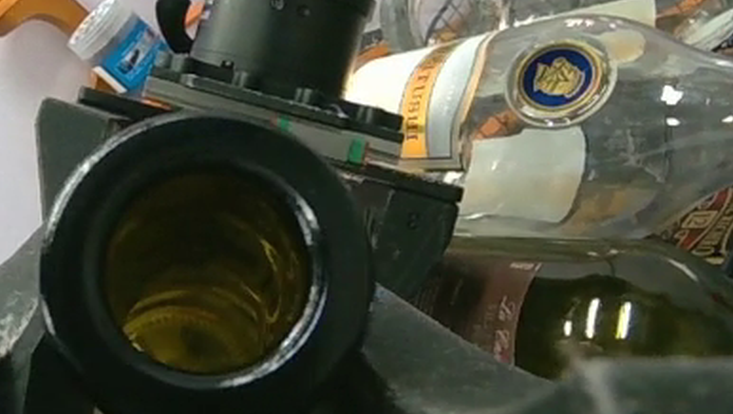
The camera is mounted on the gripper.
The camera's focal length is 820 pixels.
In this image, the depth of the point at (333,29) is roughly 26 centimetres.
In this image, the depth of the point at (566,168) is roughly 30 centimetres.
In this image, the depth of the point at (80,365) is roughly 8 centimetres.
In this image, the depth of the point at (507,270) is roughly 27 centimetres.
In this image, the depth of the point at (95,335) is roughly 8 centimetres.
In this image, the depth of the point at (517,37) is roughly 32 centimetres.
